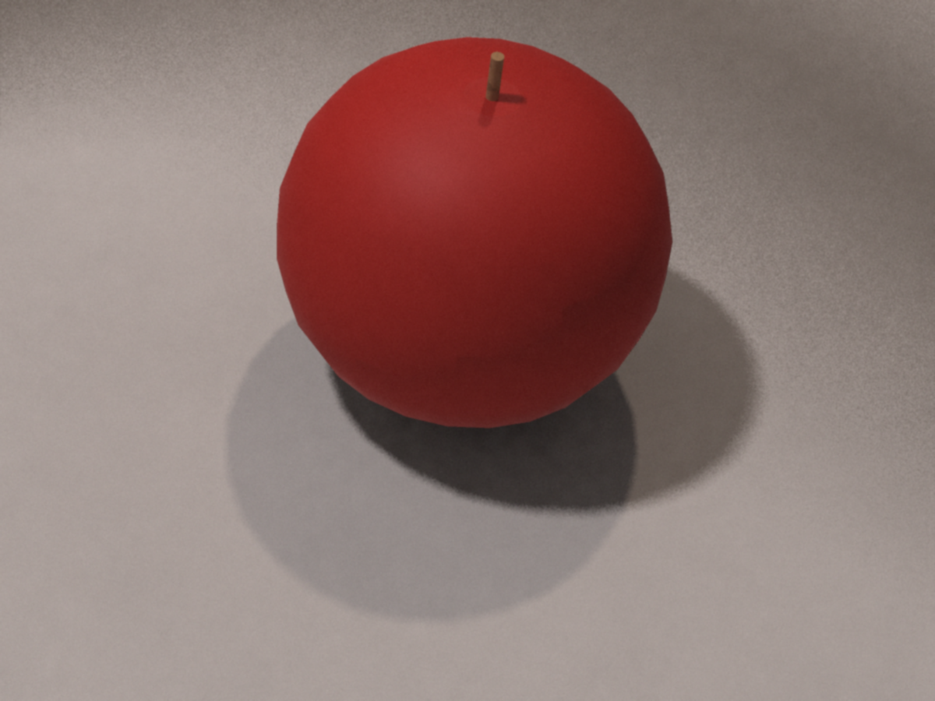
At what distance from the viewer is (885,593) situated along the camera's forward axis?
0.721 m

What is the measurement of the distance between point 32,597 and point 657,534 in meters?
0.122

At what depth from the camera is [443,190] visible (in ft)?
2.269

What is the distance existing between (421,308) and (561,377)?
1.28 inches

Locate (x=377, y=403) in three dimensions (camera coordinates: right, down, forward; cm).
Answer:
(-1.8, 1.0, 72.4)

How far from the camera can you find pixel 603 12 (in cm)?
83.4

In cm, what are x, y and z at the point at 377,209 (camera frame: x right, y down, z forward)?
(-1.7, -2.6, 69.5)

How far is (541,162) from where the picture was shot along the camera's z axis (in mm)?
696

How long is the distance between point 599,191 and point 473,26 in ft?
0.447

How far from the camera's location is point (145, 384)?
0.741 m

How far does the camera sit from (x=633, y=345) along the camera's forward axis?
0.723m

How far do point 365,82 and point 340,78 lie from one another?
0.098 meters

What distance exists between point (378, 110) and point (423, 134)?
0.012 m

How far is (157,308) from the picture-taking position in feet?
2.479

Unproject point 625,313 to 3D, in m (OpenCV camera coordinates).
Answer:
(0.030, -0.007, 0.708)

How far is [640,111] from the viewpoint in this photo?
81.2 centimetres

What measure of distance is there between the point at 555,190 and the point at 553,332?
0.027 meters

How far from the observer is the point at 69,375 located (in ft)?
2.429
